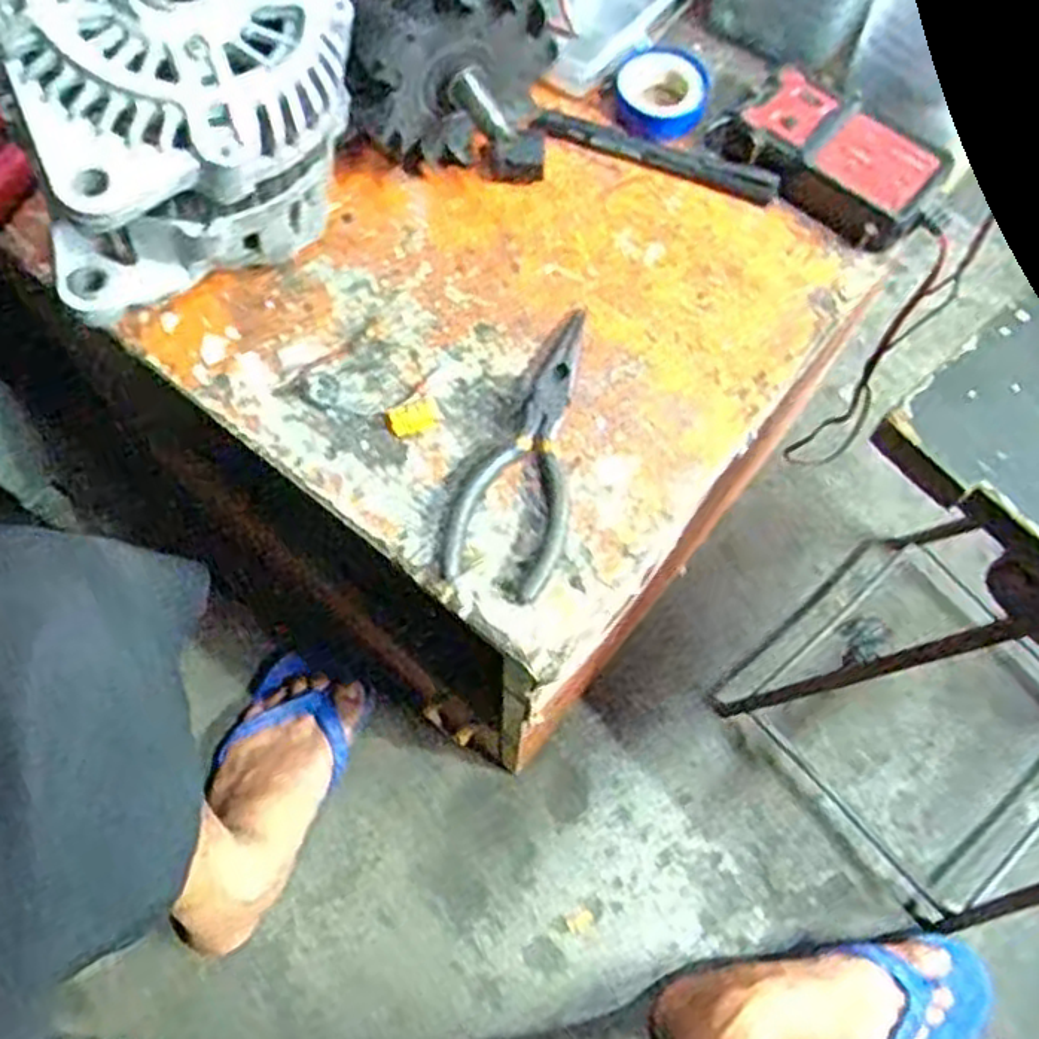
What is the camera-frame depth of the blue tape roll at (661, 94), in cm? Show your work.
Opposite edges: (614, 94), (709, 94)
Physical size parallel to the image plane ~ 5.2 cm
Size in pixels = 709 - 614 = 95 px
Focal length ~ 950 px
Distance = focal length * physical size / size in pixels = 950 * 5.2 / 95 = 52.0 cm
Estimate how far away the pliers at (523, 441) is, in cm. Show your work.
Opposite edges: (584, 310), (448, 584)
Physical size parallel to the image plane ~ 14.4 cm
Size in pixels = sqrt((584 - 448)**2 + (584 - 310)**2) = 306 px
Distance = focal length * physical size / size in pixels = 950 * 14.4 / 306 = 44.7 cm
